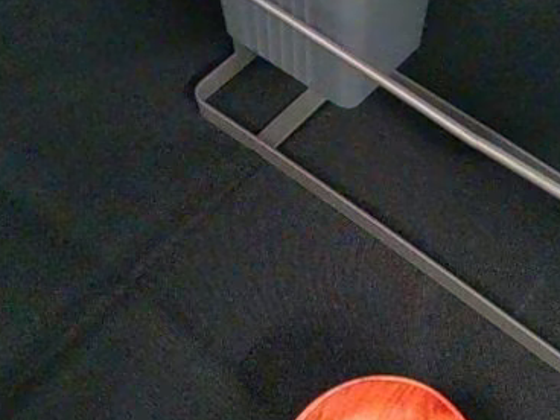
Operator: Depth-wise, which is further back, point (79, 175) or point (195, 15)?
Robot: Point (195, 15).
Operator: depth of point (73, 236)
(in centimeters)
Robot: Roughly 23.4 cm.
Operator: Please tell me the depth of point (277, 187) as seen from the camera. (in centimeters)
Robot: Roughly 23.9 cm.
